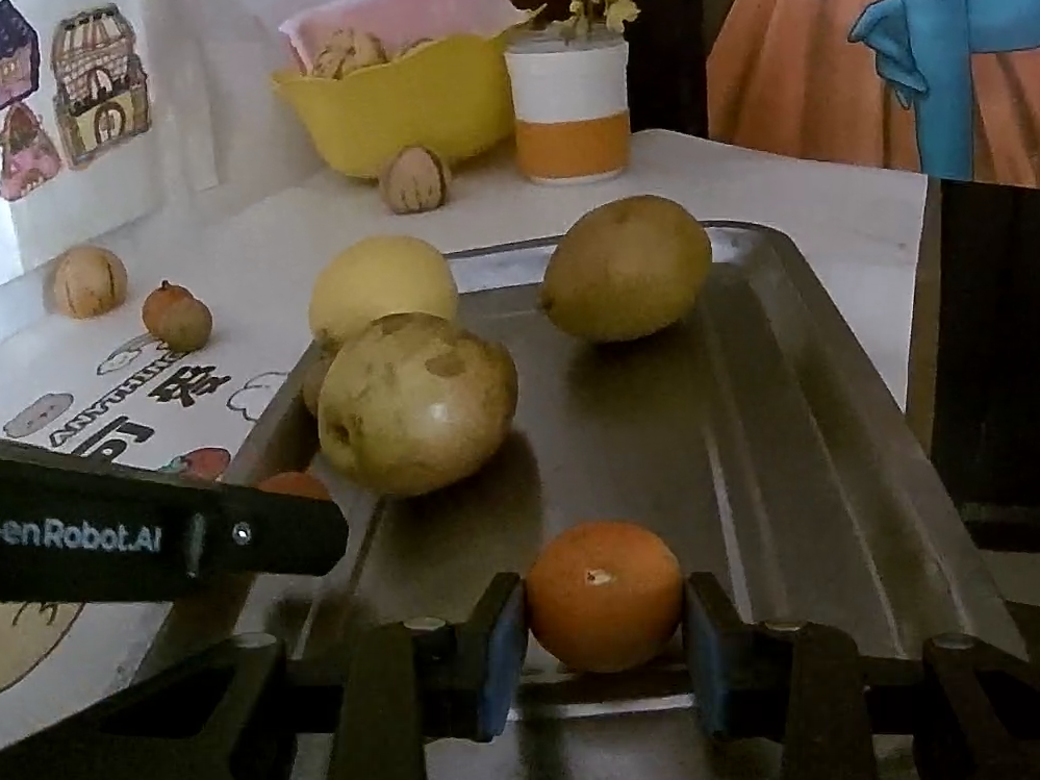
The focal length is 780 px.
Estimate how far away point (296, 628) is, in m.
0.182
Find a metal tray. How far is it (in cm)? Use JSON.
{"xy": [742, 432], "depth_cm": 23.6}
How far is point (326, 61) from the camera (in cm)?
46.5
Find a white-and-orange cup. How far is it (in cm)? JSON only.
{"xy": [569, 84], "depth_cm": 47.0}
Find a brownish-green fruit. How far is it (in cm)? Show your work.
Pixel: (627, 272)
Edge pixels: (594, 342), (661, 196)
Size in pixels = sqrt((661 - 594)^2 + (342 - 196)^2) = 161 px
Actual size: about 5.9 cm
Depth = focal length * actual size / size in pixels = 780 * 5.9 / 161 = 28.6 cm
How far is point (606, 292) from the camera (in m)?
0.270
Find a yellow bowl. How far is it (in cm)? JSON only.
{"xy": [448, 98], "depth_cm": 49.3}
